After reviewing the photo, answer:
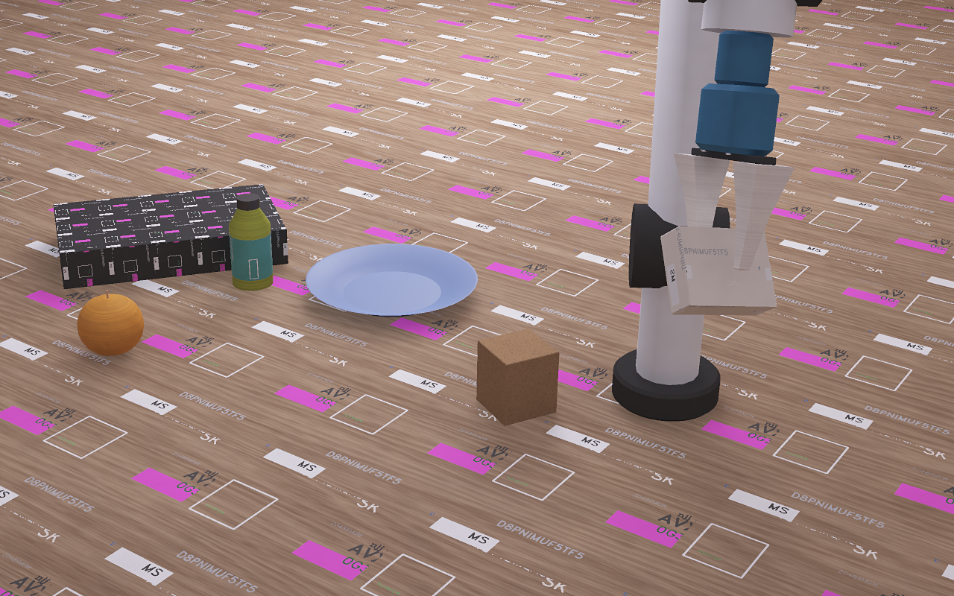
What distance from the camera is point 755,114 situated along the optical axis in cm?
104.8

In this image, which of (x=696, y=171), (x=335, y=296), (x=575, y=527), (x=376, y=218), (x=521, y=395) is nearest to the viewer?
(x=696, y=171)

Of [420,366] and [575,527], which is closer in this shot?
[575,527]

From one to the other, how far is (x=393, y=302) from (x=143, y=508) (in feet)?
1.720

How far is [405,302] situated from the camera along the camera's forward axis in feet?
5.810

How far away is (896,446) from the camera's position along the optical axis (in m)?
1.475

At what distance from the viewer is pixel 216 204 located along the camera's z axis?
194.1 cm

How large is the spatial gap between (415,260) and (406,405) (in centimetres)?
38.0

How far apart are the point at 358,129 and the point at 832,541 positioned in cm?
136.1

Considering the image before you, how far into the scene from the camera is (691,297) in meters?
1.065

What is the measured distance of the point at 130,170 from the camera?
2214 millimetres

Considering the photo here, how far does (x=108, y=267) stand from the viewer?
5.920 ft

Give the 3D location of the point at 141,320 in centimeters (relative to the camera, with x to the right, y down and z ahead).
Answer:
(-40.7, 2.8, 162.2)

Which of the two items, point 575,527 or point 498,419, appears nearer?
point 575,527

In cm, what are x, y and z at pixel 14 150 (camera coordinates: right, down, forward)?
(-79.2, -25.3, 229.2)

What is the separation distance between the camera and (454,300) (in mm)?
1744

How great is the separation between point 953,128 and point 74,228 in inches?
62.82
